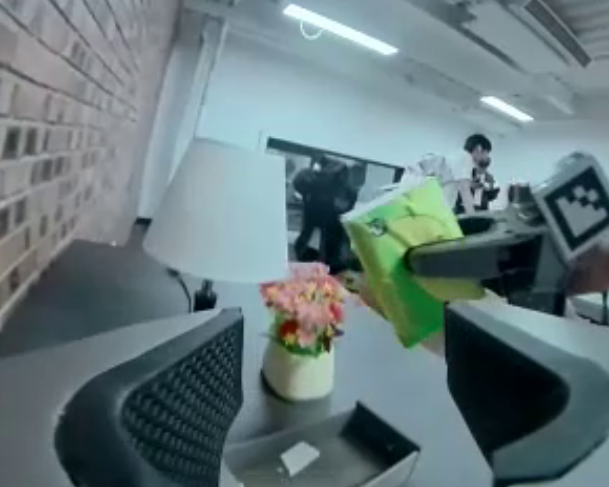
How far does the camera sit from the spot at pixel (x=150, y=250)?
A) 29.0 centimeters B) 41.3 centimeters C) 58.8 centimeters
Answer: B) 41.3 centimeters
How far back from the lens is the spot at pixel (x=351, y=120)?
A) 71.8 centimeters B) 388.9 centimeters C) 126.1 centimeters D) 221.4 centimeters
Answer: B) 388.9 centimeters
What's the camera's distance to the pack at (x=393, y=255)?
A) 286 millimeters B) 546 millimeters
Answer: A) 286 millimeters
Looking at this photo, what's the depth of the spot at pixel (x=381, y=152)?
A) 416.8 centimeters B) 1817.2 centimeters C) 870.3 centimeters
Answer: A) 416.8 centimeters
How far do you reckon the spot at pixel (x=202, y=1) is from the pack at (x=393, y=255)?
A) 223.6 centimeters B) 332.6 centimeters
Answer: B) 332.6 centimeters
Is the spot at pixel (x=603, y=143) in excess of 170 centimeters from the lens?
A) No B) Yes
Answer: B) Yes
